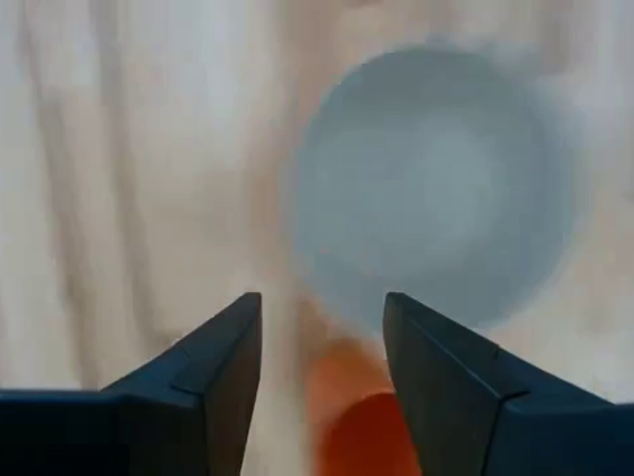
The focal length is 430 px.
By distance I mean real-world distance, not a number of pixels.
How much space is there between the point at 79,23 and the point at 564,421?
332 millimetres

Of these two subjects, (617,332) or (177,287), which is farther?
(617,332)

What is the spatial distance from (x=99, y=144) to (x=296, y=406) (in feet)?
0.795

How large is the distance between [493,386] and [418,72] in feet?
0.882

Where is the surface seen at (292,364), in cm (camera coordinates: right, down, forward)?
(-1.9, 9.7, 32.7)

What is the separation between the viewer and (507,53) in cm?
32.8

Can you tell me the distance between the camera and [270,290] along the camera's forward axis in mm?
317

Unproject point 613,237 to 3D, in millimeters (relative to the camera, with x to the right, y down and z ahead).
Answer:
(239, 0, 364)

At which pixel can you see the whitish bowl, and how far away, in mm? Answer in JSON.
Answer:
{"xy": [436, 198], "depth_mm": 300}

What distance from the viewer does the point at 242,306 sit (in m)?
0.094

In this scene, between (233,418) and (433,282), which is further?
(433,282)

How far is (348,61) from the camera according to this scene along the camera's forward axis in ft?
1.007

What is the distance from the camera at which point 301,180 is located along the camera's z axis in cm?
30.8

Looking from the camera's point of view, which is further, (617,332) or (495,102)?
(617,332)

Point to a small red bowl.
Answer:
[363,417]

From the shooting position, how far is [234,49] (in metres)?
0.292

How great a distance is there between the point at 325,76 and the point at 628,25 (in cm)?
23.6

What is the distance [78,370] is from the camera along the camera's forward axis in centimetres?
29.9

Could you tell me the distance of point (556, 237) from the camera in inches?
11.24
